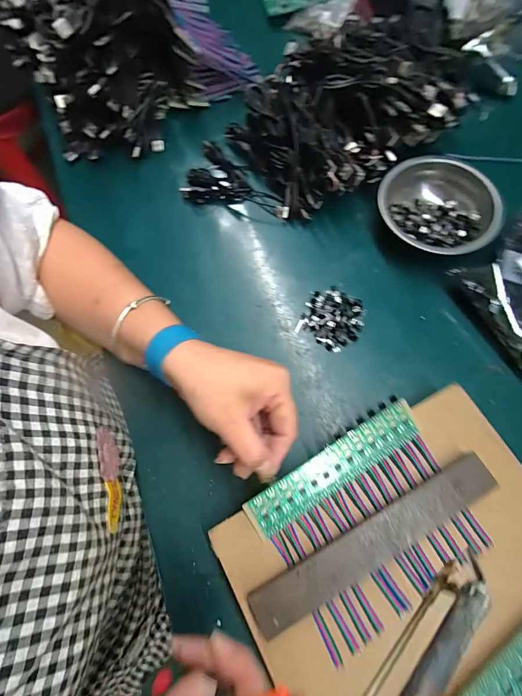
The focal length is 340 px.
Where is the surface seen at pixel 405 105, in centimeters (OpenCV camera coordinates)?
(15.8, -26.5, 36.6)

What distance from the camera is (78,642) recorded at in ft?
0.646

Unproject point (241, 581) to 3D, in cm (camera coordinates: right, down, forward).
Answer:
(-1.5, 18.1, 26.1)

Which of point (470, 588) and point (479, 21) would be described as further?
point (479, 21)

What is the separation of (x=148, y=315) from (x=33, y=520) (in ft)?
0.517

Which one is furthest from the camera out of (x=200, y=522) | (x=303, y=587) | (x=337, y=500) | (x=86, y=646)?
(x=200, y=522)

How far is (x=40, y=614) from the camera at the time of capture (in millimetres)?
177

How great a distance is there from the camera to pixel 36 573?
0.593ft

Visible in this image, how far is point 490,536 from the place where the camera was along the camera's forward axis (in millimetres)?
266

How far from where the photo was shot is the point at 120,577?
274 millimetres

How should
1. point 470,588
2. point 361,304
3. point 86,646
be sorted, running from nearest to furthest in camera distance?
point 470,588 → point 86,646 → point 361,304

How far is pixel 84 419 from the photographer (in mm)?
239

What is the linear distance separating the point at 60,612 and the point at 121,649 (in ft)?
0.595

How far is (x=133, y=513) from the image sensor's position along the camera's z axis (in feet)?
0.948

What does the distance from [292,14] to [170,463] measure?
0.691 metres

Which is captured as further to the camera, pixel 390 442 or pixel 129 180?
pixel 129 180

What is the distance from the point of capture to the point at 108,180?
0.445 metres

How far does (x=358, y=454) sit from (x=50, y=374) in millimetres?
244

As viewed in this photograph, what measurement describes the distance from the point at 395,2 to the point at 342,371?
560 millimetres

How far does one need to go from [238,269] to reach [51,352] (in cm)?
21.8

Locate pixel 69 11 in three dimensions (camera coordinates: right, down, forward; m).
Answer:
(-0.189, -0.332, 0.331)

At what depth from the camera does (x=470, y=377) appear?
1.140ft

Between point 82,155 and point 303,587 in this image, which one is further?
point 82,155
